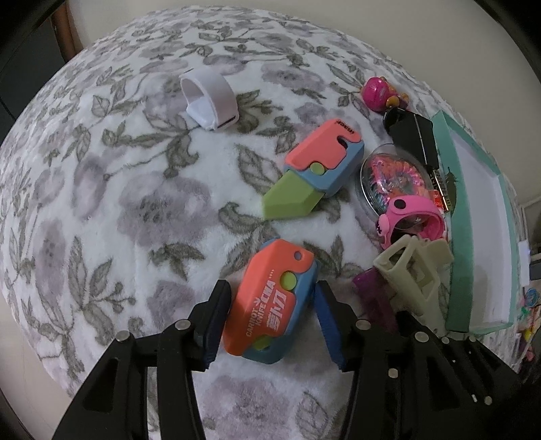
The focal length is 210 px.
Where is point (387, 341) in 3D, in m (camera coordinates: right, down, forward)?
(0.048, 0.044, 0.066)

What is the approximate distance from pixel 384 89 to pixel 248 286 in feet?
0.750

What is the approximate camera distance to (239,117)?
0.510 ft

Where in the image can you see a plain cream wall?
(372, 30)

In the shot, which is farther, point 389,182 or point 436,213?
point 389,182

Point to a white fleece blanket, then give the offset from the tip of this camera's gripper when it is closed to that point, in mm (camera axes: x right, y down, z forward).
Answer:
(101, 202), offset (-130, -58, -10)

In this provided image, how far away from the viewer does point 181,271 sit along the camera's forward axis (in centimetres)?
12.0

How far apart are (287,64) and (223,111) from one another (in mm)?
141

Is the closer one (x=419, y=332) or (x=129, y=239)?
(x=419, y=332)

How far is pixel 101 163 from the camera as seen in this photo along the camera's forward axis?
128 millimetres

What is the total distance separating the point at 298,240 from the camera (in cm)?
13.5

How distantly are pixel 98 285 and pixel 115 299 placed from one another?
0.019m

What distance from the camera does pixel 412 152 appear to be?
14.7 centimetres

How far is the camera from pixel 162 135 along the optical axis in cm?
14.2

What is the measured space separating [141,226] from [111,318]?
69 mm

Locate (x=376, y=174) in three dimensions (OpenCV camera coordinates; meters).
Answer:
(0.075, -0.041, 0.129)

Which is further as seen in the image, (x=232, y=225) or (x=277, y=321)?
(x=232, y=225)

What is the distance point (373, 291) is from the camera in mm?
123

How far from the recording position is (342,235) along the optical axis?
14.1 centimetres
